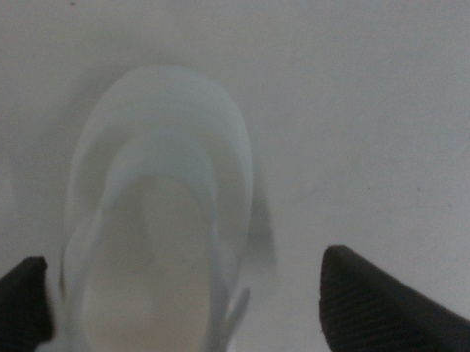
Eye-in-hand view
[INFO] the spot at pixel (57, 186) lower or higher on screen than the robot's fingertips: higher
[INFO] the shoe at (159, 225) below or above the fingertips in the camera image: above
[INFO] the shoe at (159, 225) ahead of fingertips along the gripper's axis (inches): 0.8
